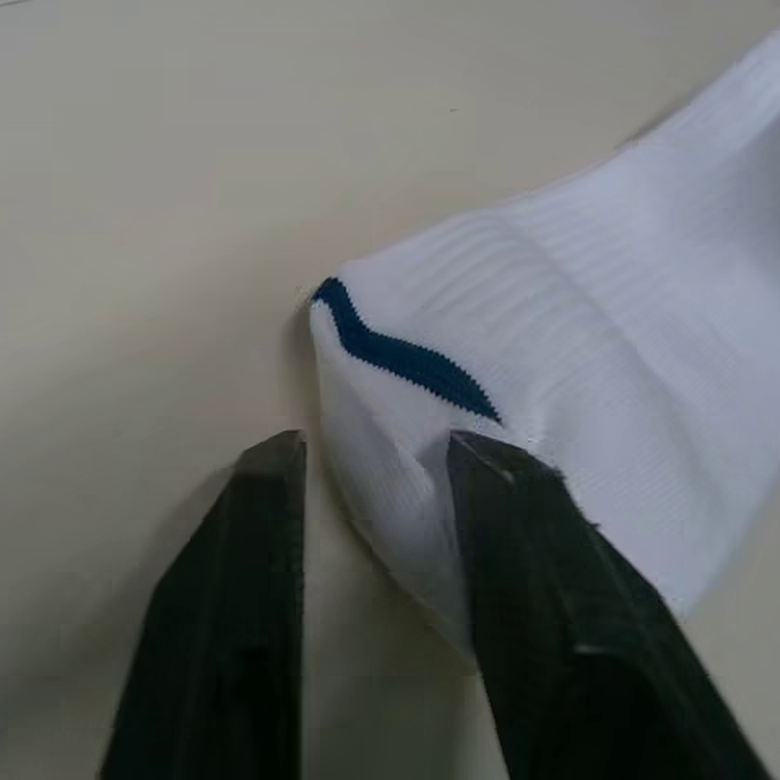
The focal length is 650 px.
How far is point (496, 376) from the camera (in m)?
0.110
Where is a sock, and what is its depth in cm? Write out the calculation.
Position in the image: (629, 320)
Endpoints: (555, 186), (745, 528)
Size in pixels = √((745 - 555)² + (528 - 186)²) = 391 px
Physical size ≈ 8.2 cm
Depth = focal length · physical size / size in pixels = 650 · 8.2 / 391 = 13.6 cm
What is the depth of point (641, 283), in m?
0.141
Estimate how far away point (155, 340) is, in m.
0.113
